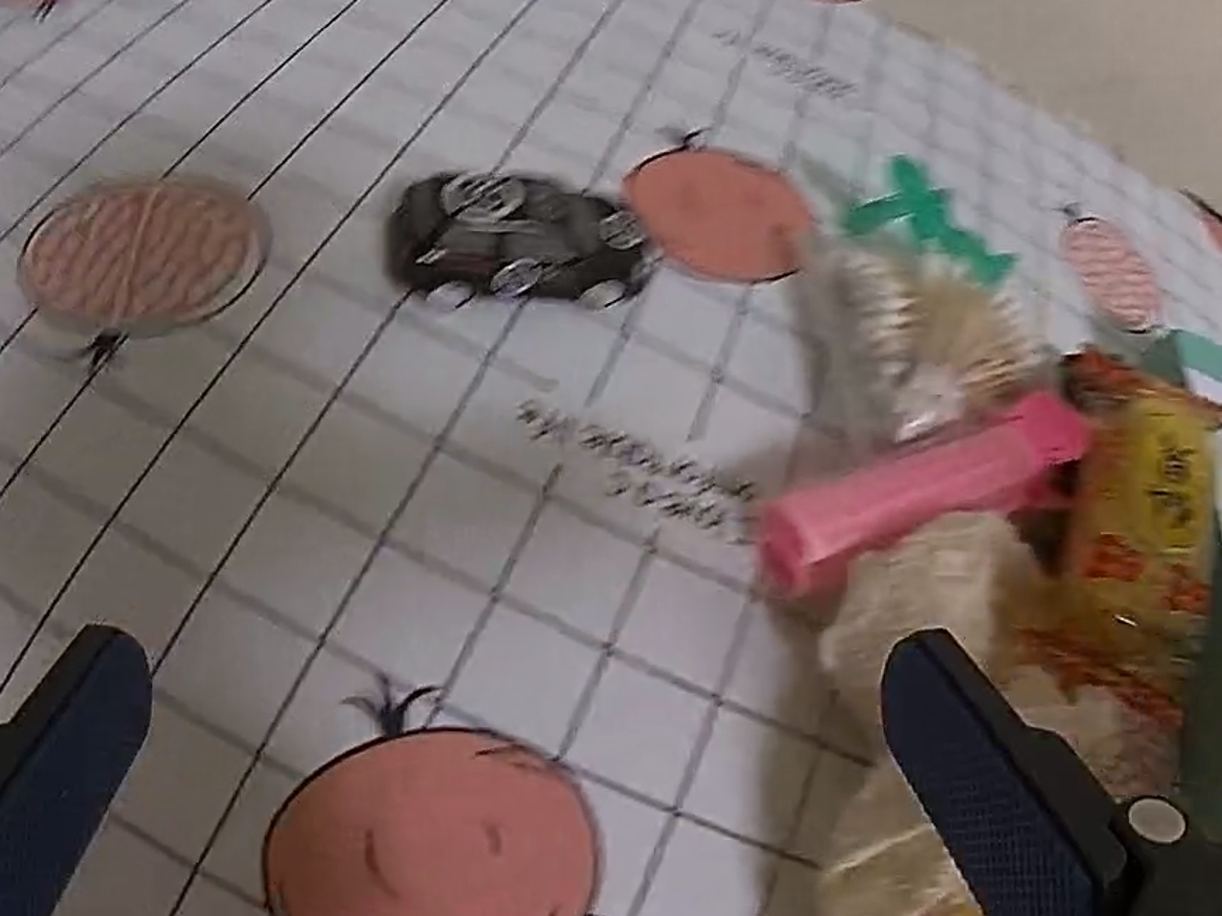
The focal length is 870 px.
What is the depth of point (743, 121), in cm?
31.0
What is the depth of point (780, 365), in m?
0.248
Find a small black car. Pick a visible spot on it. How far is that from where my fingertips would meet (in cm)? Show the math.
Where the fingertips would meet: at (506, 611), depth ≈ 13.1 cm
Small black car: at (463, 230), depth ≈ 22.0 cm
Forward = object depth - fingertip depth = 22.0 - 13.1 = 8.9 cm
Right of the fingertips ≈ -1.1 cm
Down from the fingertips ≈ -7.5 cm
Distance = sqrt(forward^2 + right^2 + down^2) = sqrt(8.9^2 + (-1.1)^2 + (-7.5)^2) = 11.7 cm
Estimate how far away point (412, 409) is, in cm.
21.9
